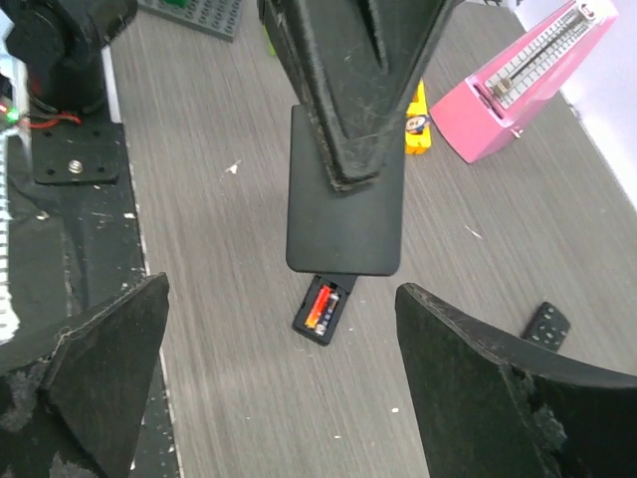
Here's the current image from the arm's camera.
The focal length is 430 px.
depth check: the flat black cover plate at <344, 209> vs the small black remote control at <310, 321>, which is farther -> The small black remote control.
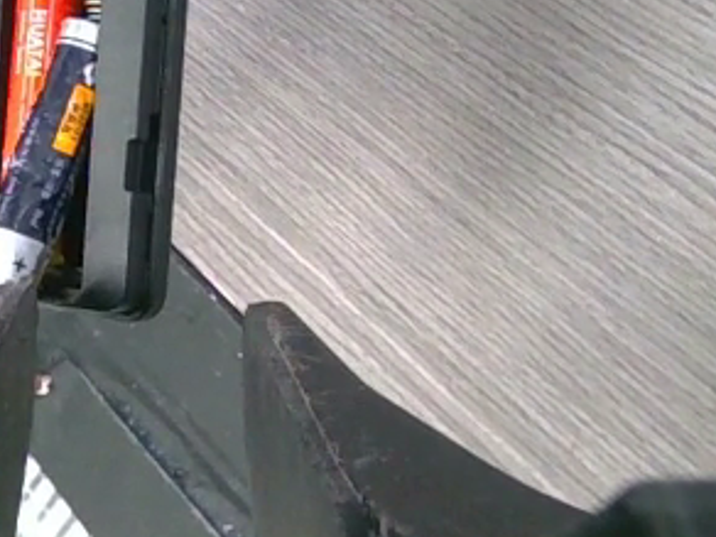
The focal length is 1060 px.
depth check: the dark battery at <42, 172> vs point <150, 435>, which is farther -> Point <150, 435>.
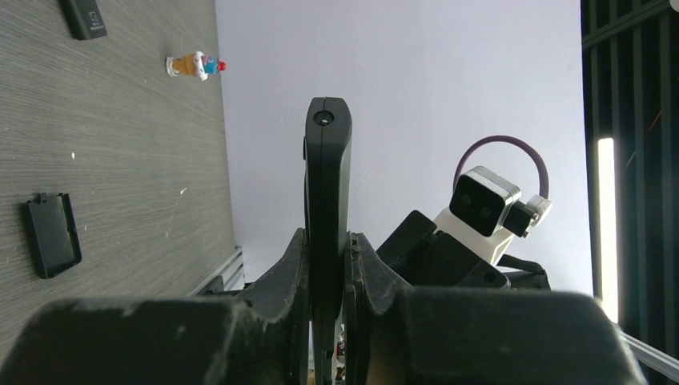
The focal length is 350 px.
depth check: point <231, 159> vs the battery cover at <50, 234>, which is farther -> Point <231, 159>.
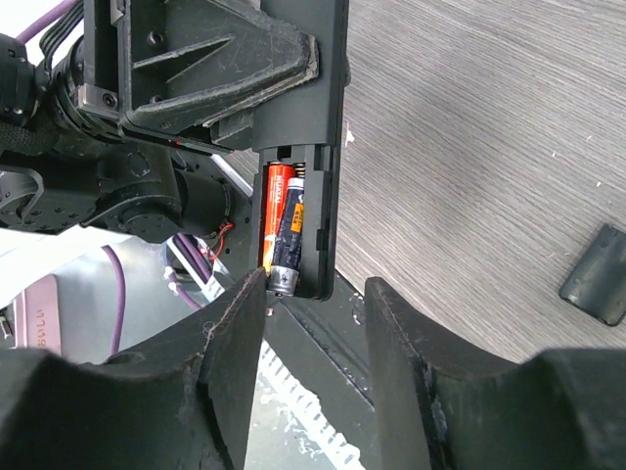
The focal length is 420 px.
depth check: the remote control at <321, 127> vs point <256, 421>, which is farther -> Point <256, 421>.
